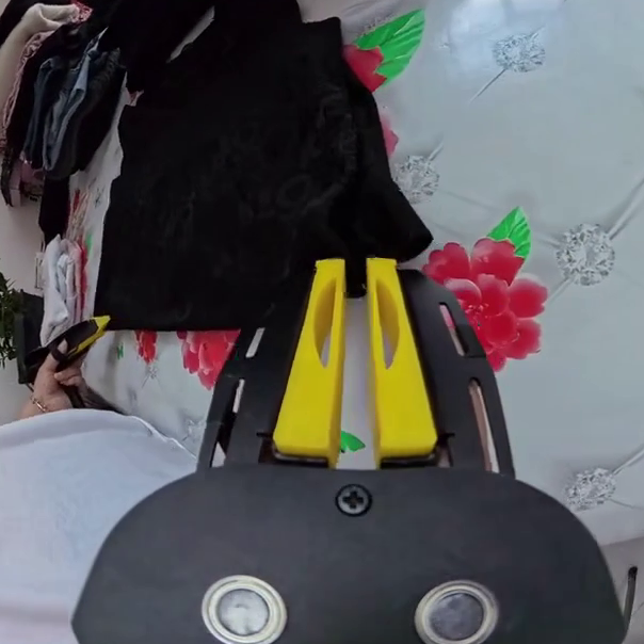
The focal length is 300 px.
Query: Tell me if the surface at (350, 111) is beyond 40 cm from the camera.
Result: nope
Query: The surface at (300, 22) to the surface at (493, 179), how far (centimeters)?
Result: 27.3 cm
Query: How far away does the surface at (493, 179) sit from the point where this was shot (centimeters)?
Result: 15.7 cm
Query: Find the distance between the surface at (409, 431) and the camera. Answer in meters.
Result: 0.065 m
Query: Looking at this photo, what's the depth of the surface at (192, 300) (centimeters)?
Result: 34.0 cm
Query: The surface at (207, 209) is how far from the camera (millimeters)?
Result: 311 mm
